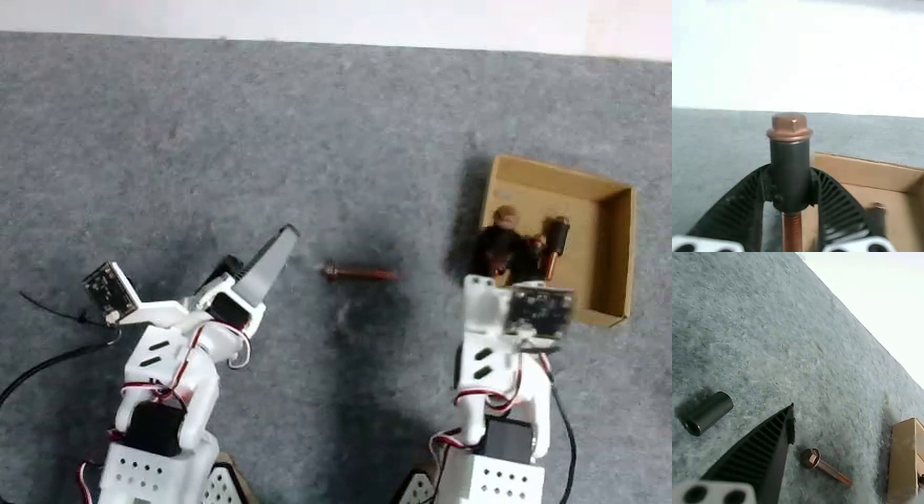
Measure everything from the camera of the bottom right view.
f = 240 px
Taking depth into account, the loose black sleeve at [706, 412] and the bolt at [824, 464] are 12.4 centimeters apart.
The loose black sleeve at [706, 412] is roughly 1.8 centimeters across.
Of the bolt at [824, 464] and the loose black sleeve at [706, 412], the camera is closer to the loose black sleeve.
